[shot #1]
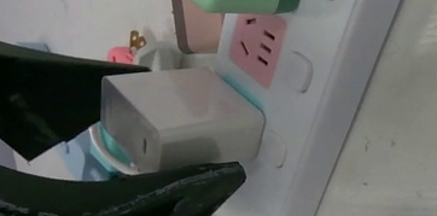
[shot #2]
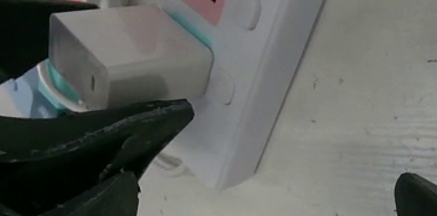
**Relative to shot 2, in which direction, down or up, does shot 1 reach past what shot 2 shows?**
up

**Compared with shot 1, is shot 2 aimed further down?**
yes

